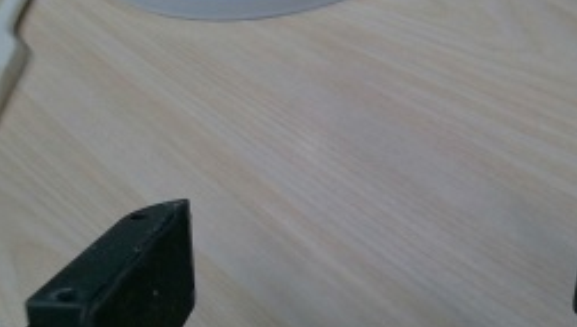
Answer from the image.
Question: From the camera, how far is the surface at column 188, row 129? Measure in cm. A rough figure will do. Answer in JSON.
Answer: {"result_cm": 18}

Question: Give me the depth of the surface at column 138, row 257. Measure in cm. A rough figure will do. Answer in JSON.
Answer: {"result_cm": 6}

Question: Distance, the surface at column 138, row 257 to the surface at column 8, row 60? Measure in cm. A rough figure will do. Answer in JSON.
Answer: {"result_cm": 18}

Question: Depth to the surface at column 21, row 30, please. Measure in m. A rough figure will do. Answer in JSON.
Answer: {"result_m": 0.23}

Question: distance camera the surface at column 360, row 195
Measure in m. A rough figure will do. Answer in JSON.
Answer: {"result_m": 0.15}

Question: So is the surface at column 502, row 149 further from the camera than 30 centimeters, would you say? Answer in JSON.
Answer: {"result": false}

